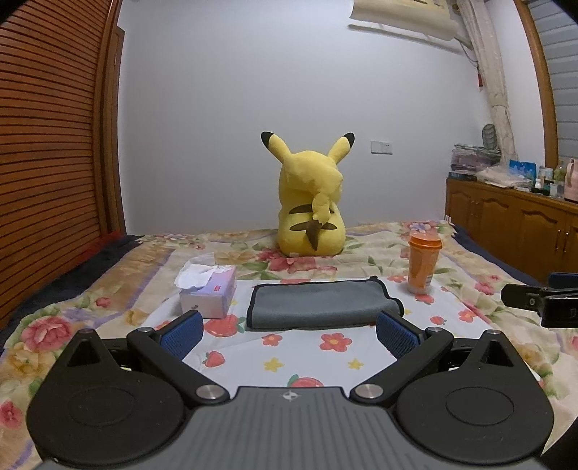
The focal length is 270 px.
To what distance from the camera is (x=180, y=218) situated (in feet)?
6.073

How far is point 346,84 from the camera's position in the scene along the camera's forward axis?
1636 mm

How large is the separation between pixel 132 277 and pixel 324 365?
0.585m

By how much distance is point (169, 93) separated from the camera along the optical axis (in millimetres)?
1552

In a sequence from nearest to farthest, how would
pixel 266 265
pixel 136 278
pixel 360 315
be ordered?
pixel 360 315 → pixel 136 278 → pixel 266 265

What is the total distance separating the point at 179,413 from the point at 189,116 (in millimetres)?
1987

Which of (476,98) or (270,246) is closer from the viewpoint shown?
(270,246)

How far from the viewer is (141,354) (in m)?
0.075

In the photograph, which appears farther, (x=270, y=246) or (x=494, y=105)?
(x=494, y=105)

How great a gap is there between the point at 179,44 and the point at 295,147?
4.062ft

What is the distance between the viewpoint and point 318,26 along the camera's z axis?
1.470 meters

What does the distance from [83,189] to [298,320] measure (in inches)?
33.18

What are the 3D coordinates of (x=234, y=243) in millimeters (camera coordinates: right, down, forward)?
(-231, -26, 1054)

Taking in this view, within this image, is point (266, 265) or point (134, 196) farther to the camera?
point (134, 196)

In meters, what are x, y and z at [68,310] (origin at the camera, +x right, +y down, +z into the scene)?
(-0.496, 0.134, 0.430)

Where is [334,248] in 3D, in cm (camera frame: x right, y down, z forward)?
(13.9, -0.6, 89.1)

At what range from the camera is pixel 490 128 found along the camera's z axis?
5.221 feet

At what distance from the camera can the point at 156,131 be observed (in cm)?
163.4

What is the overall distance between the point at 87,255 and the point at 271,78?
5.242 ft

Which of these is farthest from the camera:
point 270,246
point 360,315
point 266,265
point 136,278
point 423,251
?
point 270,246

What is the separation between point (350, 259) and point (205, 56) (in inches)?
69.06

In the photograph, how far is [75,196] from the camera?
0.667 m

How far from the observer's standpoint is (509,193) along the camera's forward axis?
1178mm
